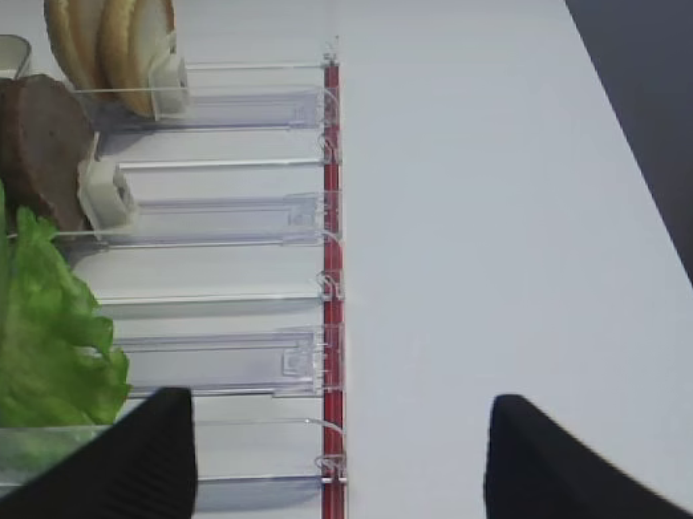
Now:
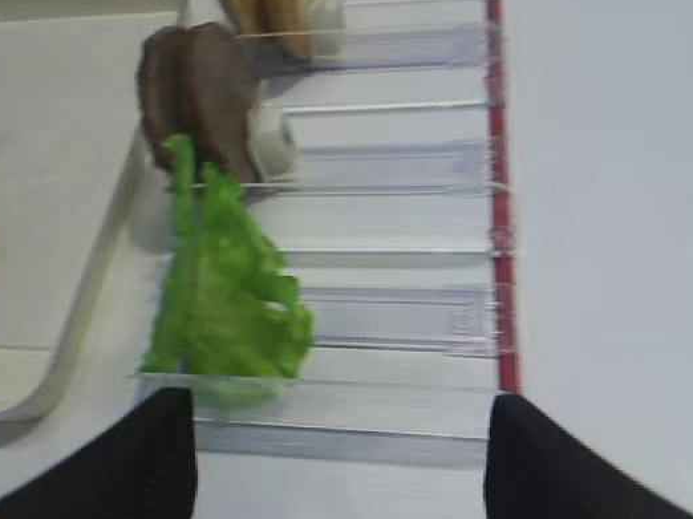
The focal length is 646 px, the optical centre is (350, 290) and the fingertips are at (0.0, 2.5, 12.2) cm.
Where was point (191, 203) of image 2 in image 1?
out of view
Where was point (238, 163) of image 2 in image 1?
[62, 213]
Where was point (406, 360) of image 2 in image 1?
[235, 404]
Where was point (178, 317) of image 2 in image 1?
out of view
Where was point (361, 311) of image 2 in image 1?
[192, 359]
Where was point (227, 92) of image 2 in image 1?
[55, 142]
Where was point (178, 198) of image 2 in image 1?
out of view
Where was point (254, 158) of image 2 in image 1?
[83, 209]
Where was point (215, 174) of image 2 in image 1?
[30, 219]
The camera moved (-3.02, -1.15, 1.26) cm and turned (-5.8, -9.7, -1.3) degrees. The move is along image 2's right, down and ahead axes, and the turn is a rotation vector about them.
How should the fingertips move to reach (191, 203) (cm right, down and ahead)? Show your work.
In image 1: out of view, so can't triangulate
Depth ≈ 28.1 cm
Right of the camera = (x - centre x) × depth / focal length = (191 - 350) × 28.1 / 646 = -6.9 cm
Down from the camera = (y - centre y) × depth / focal length = (203 - 290) × 28.1 / 646 = -3.8 cm
From the fingertips = (right, down, depth) - fingertips = (-6.9, -3.8, 28.1) - (0.0, 2.5, 12.2) = (-6.9, -6.3, 15.9) cm
Between the fingers? no
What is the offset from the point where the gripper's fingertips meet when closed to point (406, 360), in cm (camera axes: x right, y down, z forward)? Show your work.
In image 1: (235, 404)
Lens distortion: small
Corrected for the turn = (235, 404) rotated by (5.8, 9.7, 1.3) degrees = (345, 335)
Parallax in x = 345 - 406 = -61 px
Pixels from centre = 345 - 350 = -5 px
Depth = (focal length × move right - pixels from centre × move ahead) / parallax = (646 × (-3.02) - (-5) × 1.26) / (-61) = (-1950.92 - (-6.3)) / (-61) = -1944.62 / (-61) = 31.9 cm
Right of the camera = (x - centre x) × depth / focal length = (406 - 350) × 31.9 / 646 = 2.8 cm
Down from the camera = (y - centre y) × depth / focal length = (360 - 290) × 31.9 / 646 = 3.5 cm
From the fingertips = (right, down, depth) - fingertips = (2.8, 3.5, 31.9) - (0.0, 2.5, 12.2) = (2.8, 1.0, 19.7) cm
Between the fingers? no
